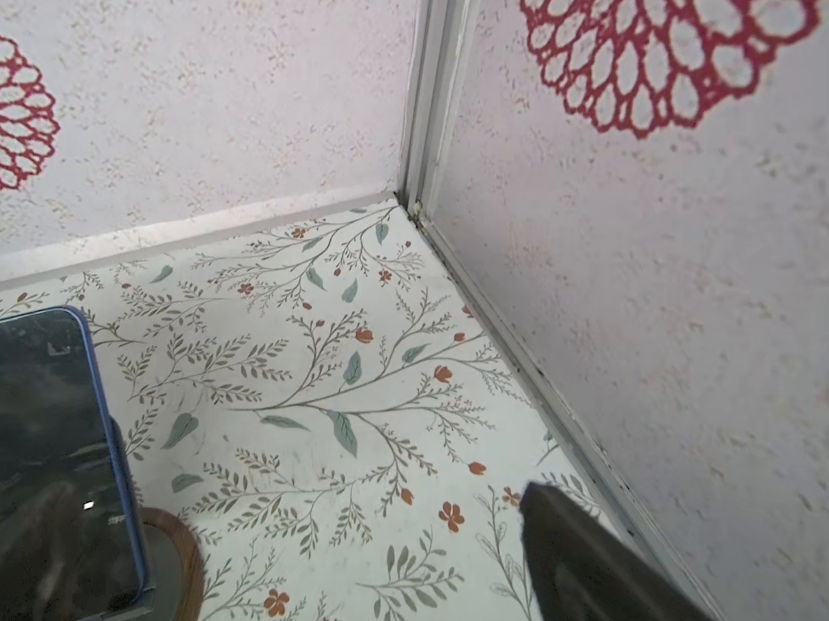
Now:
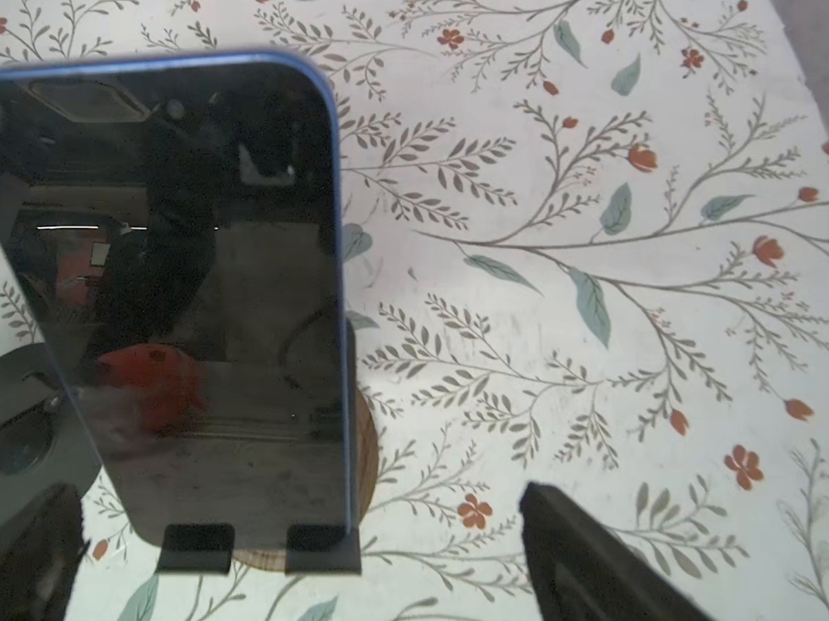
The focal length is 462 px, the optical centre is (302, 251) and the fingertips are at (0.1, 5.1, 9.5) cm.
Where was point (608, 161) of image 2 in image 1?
[344, 341]
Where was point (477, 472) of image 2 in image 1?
[276, 571]
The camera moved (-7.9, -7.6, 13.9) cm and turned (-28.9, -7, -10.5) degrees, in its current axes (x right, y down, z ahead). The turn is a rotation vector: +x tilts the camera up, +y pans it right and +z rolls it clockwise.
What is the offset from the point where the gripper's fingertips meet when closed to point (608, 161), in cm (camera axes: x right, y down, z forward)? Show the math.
In image 1: (344, 341)
Lens distortion: small
Corrected for the turn = (344, 341) rotated by (28.9, 7, 10.5) degrees = (409, 115)
Parallax in x = 409 − 608 = -199 px
Pixels from centre = 409 − 302 = 107 px
Depth = (focal length × move right − pixels from centre × move ahead) ÷ parallax = (462 × (-7.9) − 107 × 13.9) ÷ (-199) = (-3649.8 − 1487.3) ÷ (-199) = -5137.1 ÷ (-199) = 25.8 cm
Right of the camera ≈ 17.1 cm
Down from the camera ≈ -4.7 cm
Offset = (right, down, depth) − fingertips = (17.1, -4.7, 25.8) − (0.1, 5.1, 9.5) = (17.0, -9.8, 16.3) cm
Between the fingers? no
